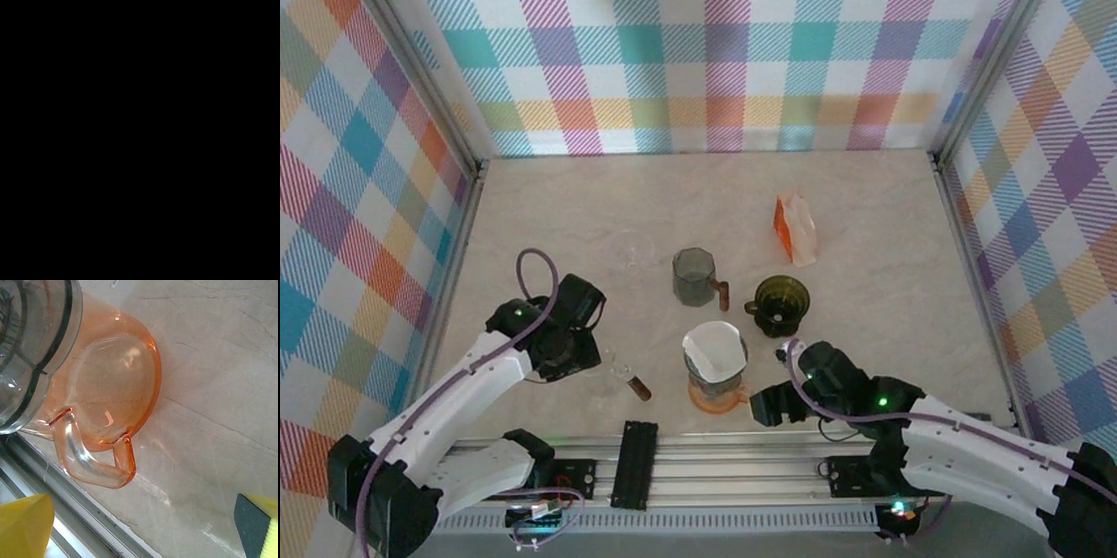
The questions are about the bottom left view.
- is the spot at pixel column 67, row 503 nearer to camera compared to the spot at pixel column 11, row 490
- Yes.
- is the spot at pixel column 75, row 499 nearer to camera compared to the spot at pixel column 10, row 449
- Yes.
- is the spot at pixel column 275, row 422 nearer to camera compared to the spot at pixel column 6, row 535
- No.
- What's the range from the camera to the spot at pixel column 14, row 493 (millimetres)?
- Looks like 222 millimetres.
